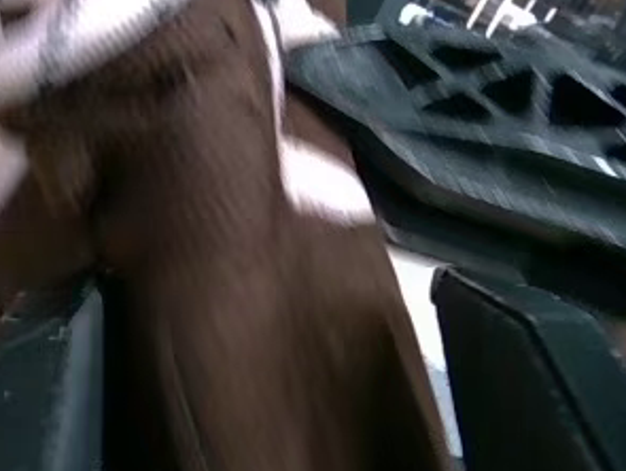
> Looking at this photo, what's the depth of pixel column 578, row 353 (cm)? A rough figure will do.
approx. 8 centimetres
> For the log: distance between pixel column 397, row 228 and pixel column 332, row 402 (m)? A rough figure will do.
approx. 0.03 metres
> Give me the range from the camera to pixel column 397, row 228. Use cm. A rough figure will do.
approx. 11 centimetres
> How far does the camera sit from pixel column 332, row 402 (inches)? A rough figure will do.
approx. 4 inches
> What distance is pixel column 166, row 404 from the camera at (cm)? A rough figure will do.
approx. 8 centimetres
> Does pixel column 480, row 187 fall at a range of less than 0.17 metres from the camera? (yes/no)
yes
